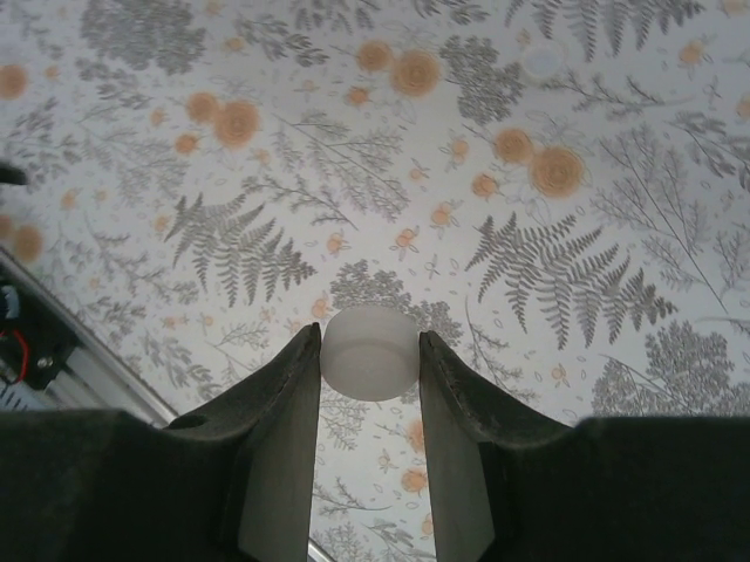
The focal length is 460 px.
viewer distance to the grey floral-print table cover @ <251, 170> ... 42.9 centimeters.
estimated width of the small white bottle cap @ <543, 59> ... 3.3 centimeters.
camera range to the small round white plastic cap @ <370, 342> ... 14.0 centimeters.
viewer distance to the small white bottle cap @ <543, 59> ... 37.4 centimeters.
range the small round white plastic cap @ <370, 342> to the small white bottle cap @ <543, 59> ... 33.7 centimeters.
